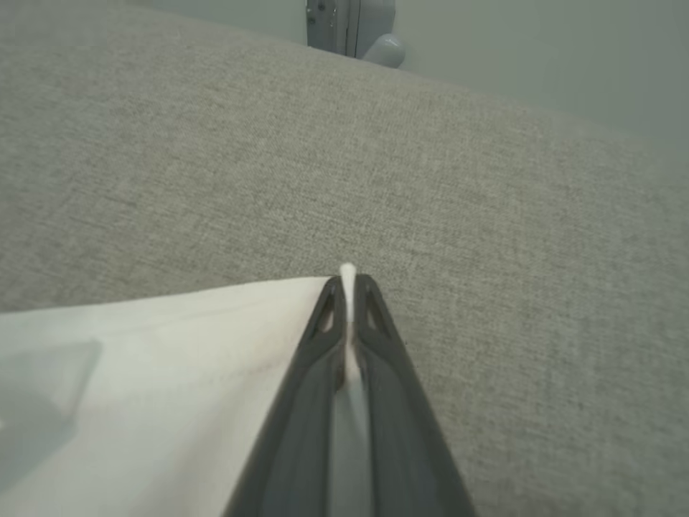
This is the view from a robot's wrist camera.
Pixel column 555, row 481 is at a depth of 74 mm.
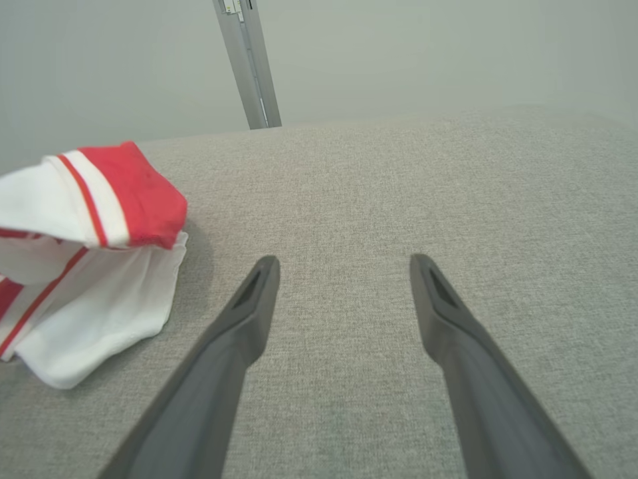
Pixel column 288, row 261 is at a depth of 214 mm.
